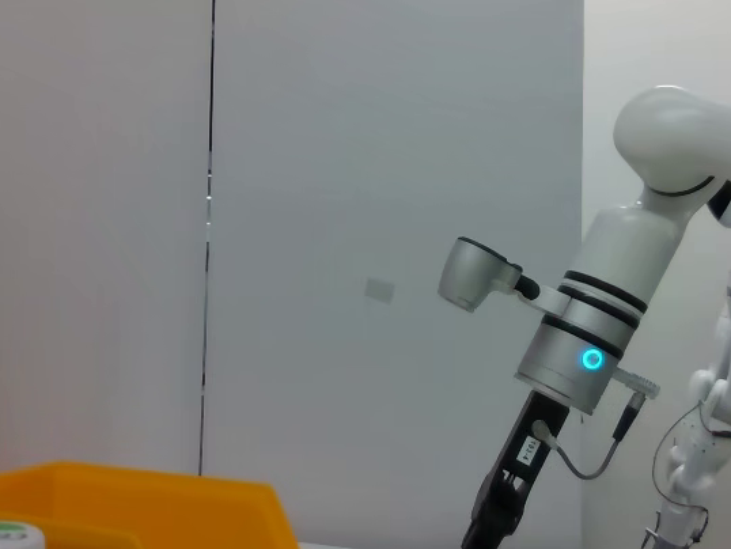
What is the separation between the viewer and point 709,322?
2222mm

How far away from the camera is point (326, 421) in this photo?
879mm

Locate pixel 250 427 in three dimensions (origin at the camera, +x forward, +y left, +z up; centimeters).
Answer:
(89.8, 12.5, -16.7)

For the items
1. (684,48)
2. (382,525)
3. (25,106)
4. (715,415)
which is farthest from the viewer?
(684,48)

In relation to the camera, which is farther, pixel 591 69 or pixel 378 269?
pixel 591 69

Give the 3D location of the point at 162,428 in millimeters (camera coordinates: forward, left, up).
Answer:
(841, 208, -158)

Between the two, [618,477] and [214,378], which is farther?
[618,477]

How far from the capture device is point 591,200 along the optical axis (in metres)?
2.234

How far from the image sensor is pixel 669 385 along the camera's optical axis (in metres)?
2.229

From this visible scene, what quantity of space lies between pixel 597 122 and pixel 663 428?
0.825 m

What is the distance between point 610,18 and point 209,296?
66.46 inches

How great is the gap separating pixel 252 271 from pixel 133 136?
0.199 meters

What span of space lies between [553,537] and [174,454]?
0.394m

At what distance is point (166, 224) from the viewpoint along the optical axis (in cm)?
84.4

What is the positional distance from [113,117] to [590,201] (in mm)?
1692

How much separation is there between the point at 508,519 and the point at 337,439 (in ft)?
1.172

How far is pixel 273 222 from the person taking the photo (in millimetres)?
903

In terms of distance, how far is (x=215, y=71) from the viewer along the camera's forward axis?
92.5 centimetres

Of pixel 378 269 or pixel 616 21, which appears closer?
pixel 378 269

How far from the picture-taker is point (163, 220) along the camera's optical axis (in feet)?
2.758

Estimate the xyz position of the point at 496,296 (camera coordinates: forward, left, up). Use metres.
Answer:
(0.850, -0.134, -0.023)

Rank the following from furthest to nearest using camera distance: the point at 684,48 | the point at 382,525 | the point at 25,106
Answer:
the point at 684,48 → the point at 382,525 → the point at 25,106

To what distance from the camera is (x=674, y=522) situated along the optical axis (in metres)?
1.817
